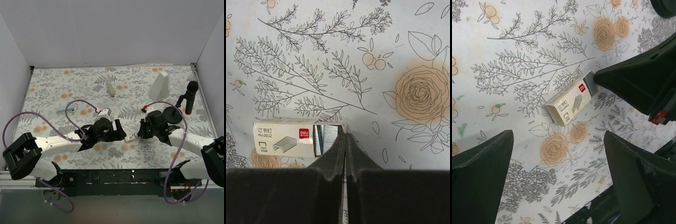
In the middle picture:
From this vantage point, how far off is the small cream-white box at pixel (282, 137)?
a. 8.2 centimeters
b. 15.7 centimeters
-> b.
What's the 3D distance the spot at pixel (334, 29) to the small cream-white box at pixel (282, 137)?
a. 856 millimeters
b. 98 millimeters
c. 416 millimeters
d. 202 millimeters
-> b.
